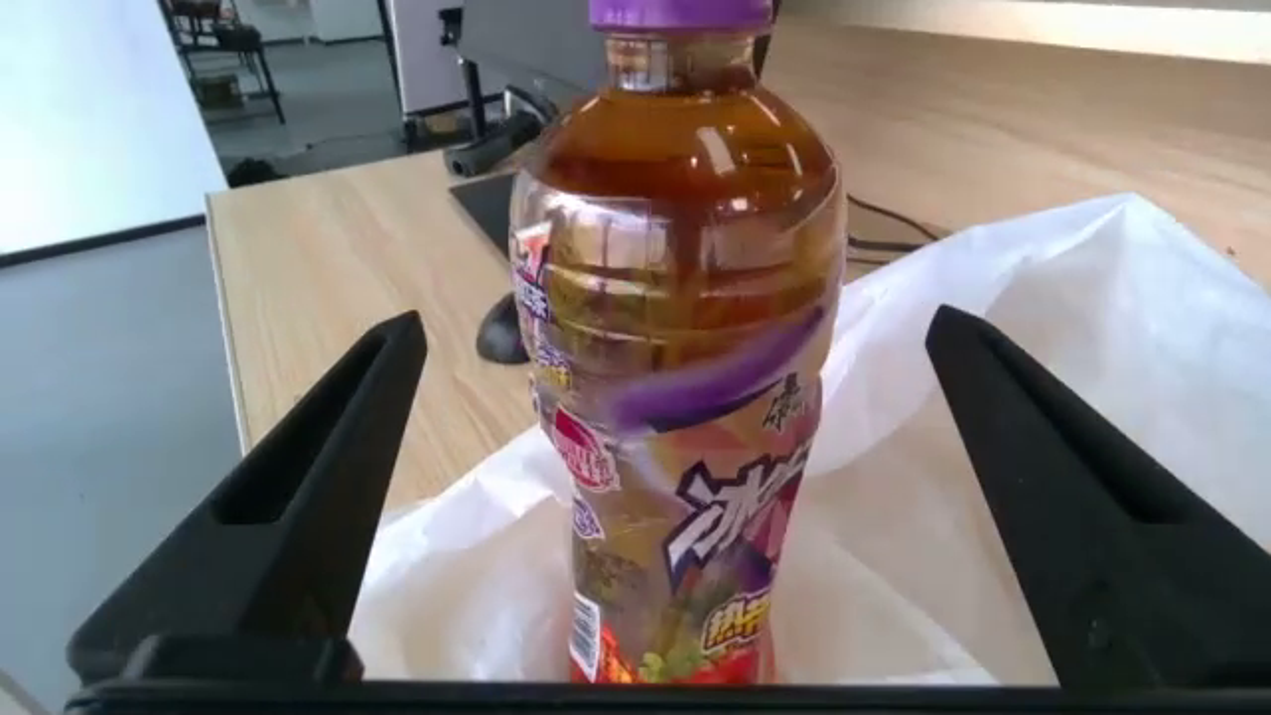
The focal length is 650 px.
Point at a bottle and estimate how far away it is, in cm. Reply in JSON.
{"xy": [674, 360], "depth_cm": 10.1}
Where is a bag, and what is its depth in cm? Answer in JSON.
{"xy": [1073, 360], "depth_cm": 21.1}
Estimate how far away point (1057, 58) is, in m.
0.390
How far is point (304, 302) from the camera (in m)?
0.461
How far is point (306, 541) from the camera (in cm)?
7.6
